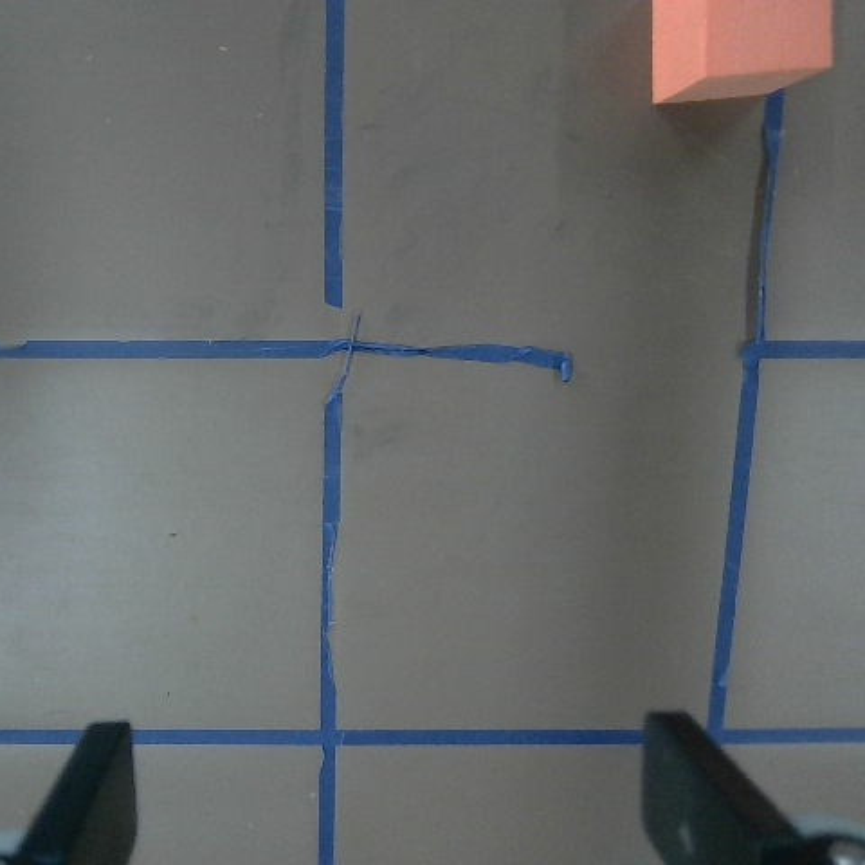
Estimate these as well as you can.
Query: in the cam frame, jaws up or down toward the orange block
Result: up
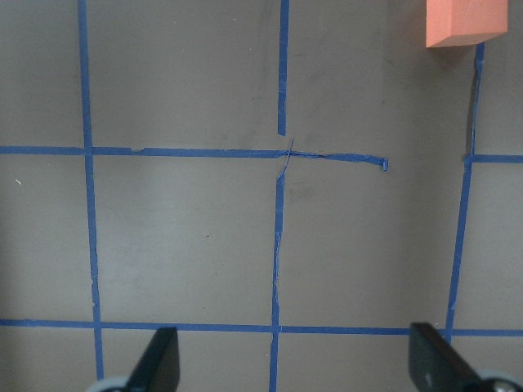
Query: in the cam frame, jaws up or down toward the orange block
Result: up
